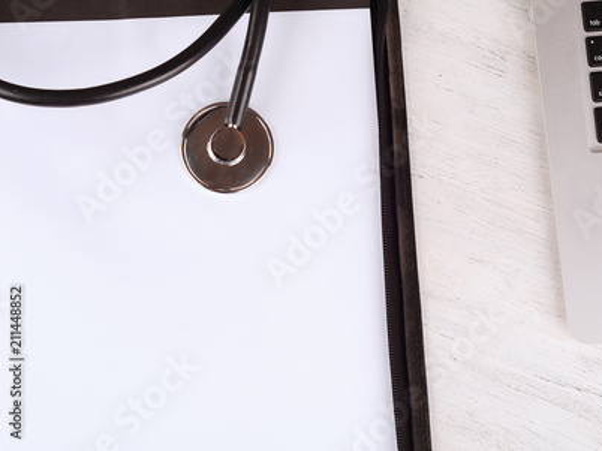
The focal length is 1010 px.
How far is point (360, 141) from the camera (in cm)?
54.5
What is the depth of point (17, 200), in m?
0.533
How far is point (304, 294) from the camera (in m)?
0.540
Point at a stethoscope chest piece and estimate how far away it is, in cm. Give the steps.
Pixel: (226, 150)
Endpoints: (183, 140), (271, 159)
Size in pixels = √((271 - 183)² + (159 - 140)²) = 90 px
Physical size ≈ 4.8 cm
Depth = focal length × physical size / size in pixels = 1010 × 4.8 / 90 = 53.9 cm
